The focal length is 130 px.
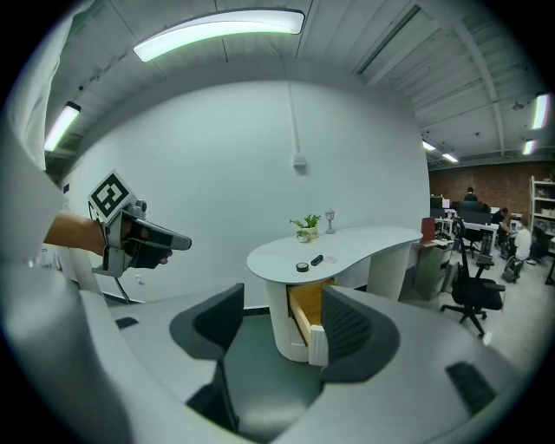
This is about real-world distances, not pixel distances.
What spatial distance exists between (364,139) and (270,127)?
92.2 centimetres

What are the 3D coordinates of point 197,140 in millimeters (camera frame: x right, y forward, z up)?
(-706, 890, 692)

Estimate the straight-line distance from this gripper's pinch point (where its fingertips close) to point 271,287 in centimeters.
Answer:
55.3

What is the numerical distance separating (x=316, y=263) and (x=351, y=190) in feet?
2.860

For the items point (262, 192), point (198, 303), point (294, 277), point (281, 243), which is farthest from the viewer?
point (262, 192)

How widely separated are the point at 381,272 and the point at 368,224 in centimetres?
48.9

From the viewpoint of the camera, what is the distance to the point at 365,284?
1233 mm

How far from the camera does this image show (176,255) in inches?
38.44

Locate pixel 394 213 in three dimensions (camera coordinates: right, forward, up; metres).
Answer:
(1.233, 1.178, 0.093)

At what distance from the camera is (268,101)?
0.911 metres

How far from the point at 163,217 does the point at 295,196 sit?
3.814 ft

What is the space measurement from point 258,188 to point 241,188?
0.136 metres

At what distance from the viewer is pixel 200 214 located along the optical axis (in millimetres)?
968

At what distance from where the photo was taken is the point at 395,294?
2.548 feet

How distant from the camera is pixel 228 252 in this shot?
1.026 m

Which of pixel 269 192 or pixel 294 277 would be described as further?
pixel 269 192

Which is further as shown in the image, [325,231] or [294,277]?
[325,231]

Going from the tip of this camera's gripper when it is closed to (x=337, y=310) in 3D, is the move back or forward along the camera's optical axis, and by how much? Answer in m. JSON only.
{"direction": "back", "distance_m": 0.038}

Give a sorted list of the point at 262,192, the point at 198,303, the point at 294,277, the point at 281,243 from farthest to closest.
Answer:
the point at 262,192 → the point at 281,243 → the point at 294,277 → the point at 198,303

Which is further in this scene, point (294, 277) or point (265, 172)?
point (265, 172)

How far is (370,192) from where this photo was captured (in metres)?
1.112

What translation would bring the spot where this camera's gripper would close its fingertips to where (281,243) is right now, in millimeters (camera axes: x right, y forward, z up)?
(8, 772, -89)

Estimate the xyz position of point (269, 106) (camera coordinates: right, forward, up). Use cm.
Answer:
(-10.4, 92.0, 100.6)

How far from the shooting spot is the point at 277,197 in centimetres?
101.8

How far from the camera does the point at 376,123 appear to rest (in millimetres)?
1041

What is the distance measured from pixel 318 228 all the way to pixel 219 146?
106.4 cm

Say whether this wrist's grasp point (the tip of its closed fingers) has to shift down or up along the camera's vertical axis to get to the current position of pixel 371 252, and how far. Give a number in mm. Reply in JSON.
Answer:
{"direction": "down", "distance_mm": 95}
